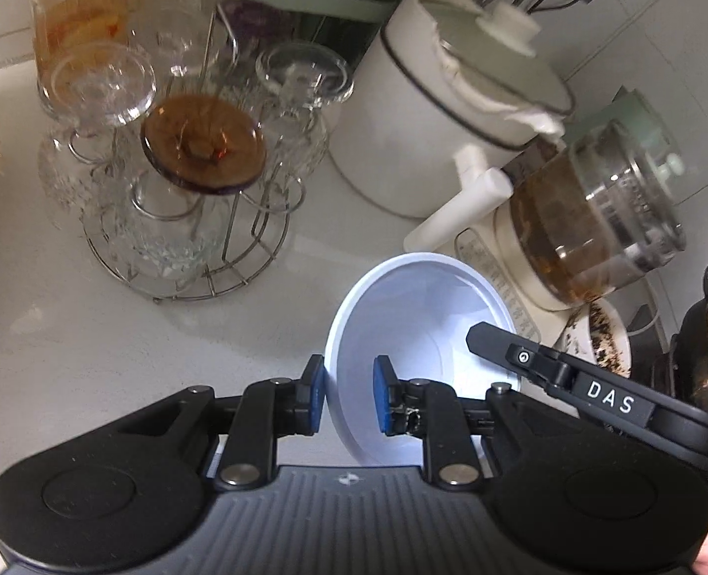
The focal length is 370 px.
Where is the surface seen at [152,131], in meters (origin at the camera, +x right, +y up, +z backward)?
(-0.083, 0.064, -0.127)

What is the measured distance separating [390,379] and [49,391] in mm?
220

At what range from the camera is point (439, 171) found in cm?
29.2

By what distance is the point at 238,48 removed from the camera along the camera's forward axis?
7.29 inches

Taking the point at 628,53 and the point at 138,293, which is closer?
the point at 138,293

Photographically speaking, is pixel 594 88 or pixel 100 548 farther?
pixel 594 88

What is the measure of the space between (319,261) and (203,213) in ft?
0.45

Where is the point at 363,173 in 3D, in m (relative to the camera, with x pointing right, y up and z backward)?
(0.009, 0.104, -0.330)

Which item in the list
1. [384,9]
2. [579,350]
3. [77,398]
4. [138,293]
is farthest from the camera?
[579,350]

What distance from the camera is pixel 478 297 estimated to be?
0.645 feet

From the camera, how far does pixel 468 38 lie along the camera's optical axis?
0.722 feet

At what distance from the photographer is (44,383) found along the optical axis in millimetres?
174

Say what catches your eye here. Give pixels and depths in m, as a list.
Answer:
- white lidded pot (450,115): 0.245 m
- white bowl (415,314): 0.199 m
- white counter (78,339): 0.197 m
- dirty bowl (609,343): 0.416 m

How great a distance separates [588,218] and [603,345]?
0.785 feet

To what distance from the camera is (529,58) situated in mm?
236

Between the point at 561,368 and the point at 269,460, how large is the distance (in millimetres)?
122

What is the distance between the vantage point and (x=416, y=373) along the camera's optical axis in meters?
0.20

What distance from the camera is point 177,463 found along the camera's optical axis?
0.06m
